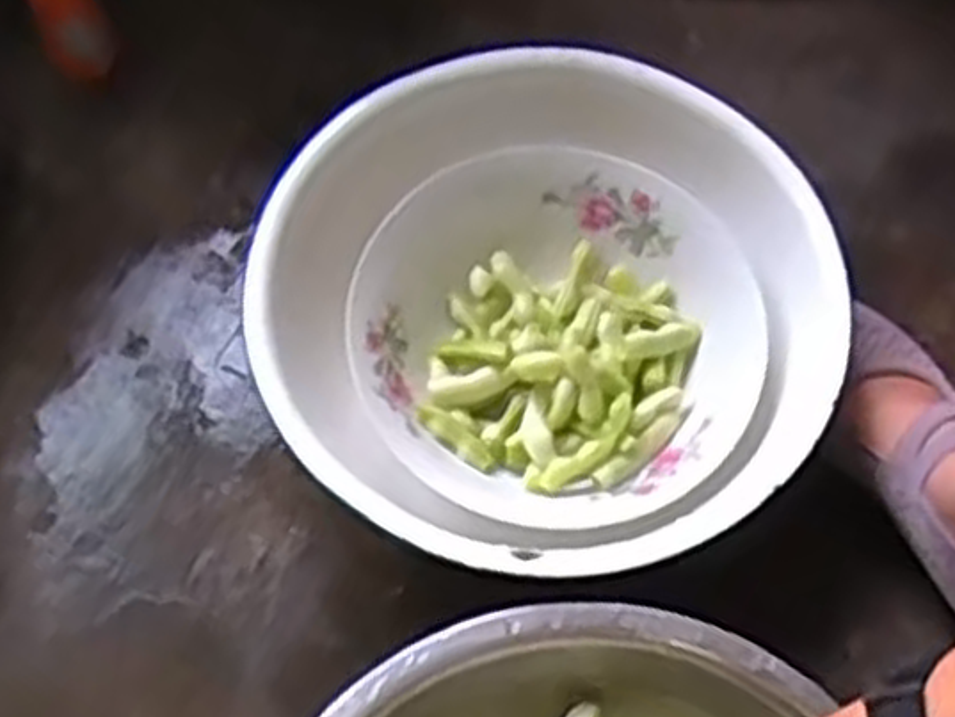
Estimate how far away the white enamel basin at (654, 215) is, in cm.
68.6
